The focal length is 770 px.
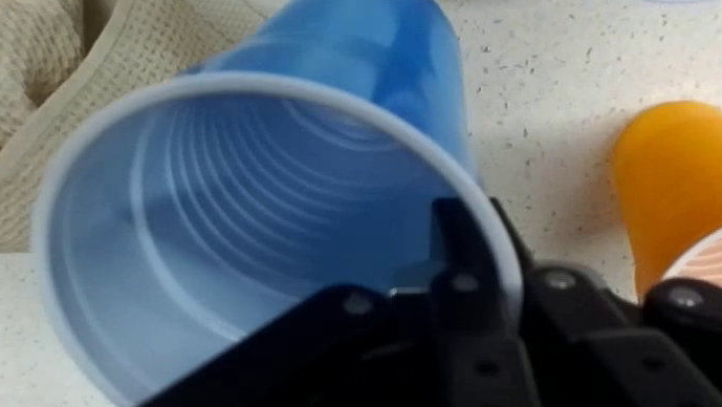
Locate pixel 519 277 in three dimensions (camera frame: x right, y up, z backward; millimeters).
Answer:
(27, -13, -133)

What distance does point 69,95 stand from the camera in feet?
0.895

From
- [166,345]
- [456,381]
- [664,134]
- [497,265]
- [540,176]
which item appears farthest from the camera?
[540,176]

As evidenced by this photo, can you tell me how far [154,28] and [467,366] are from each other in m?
0.238

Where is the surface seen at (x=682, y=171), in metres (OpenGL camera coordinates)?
(0.123, 0.012, -0.299)

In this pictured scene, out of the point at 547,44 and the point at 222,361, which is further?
the point at 547,44

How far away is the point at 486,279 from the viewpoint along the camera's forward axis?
13.1 cm

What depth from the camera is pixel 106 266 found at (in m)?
0.168

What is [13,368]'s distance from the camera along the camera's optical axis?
45.3 centimetres

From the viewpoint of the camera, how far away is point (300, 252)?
207mm

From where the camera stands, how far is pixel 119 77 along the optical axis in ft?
0.949

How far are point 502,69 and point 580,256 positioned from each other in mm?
111

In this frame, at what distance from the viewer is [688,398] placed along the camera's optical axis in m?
0.093

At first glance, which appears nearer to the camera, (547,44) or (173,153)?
(173,153)

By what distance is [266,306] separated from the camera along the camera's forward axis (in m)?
0.196

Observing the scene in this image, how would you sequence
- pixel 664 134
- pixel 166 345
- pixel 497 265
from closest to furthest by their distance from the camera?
pixel 497 265, pixel 166 345, pixel 664 134

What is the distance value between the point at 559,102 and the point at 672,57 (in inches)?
2.00

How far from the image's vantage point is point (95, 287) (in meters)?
0.166

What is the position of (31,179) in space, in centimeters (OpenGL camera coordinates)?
(-11.8, 0.8, -27.1)

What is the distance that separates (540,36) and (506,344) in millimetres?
257

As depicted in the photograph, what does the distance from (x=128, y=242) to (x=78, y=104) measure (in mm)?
122

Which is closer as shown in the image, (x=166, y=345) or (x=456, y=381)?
(x=456, y=381)
